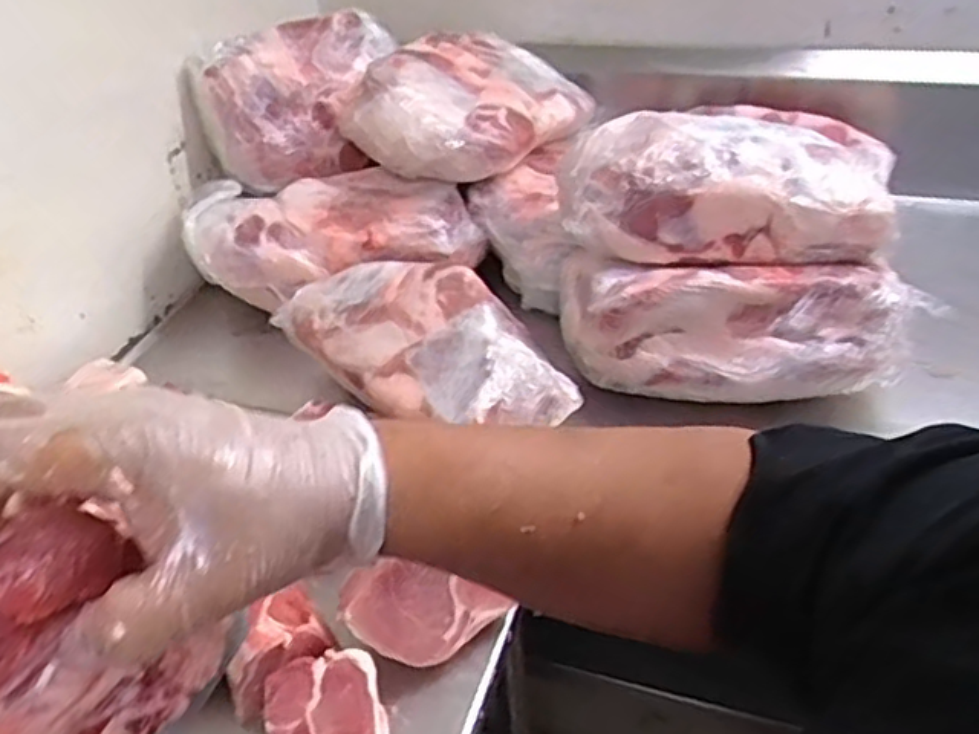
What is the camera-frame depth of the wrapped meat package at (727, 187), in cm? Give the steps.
Edge pixels: (558, 187), (887, 187)
Actual size parallel to the image plane ~ 37.0 cm
Apparent size = 887 - 558 = 329 px
Focal length ~ 870 px
Distance from the camera = focal length * actual size / apparent size = 870 * 37.0 / 329 = 97.8 cm
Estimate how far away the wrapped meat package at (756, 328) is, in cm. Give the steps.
Edge pixels: (560, 325), (907, 341)
Actual size parallel to the image plane ~ 38.6 cm
Apparent size = sqrt((907 - 560)**2 + (341 - 325)**2) = 347 px
Distance from the camera = focal length * actual size / apparent size = 870 * 38.6 / 347 = 96.8 cm
